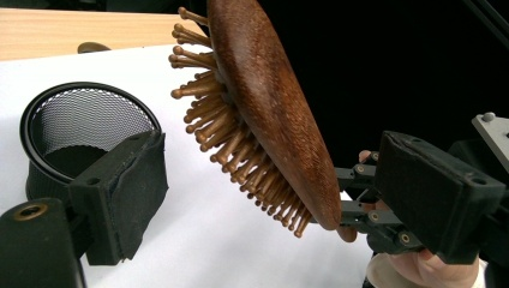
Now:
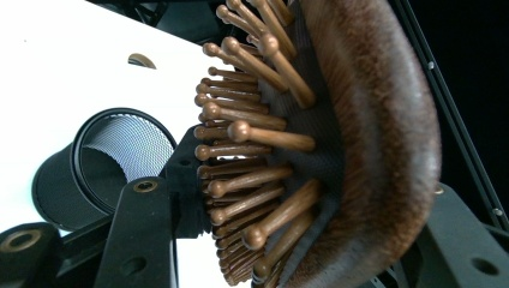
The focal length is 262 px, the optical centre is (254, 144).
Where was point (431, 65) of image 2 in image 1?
out of view
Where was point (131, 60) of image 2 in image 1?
[81, 51]
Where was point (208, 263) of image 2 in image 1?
[240, 213]
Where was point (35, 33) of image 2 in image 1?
out of view
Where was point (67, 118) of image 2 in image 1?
hidden
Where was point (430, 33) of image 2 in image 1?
out of view
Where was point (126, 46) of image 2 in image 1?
[69, 39]
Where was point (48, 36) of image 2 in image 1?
out of view
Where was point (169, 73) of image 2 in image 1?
[125, 49]
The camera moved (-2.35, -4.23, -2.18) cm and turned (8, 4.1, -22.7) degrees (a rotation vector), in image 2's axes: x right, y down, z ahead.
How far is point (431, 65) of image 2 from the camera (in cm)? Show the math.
Same point in image 1: out of view, so can't triangulate
Depth by eye ≈ 91.2 cm
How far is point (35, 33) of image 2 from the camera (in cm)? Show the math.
Same point in image 1: out of view, so can't triangulate
Depth by eye ≈ 27.8 cm
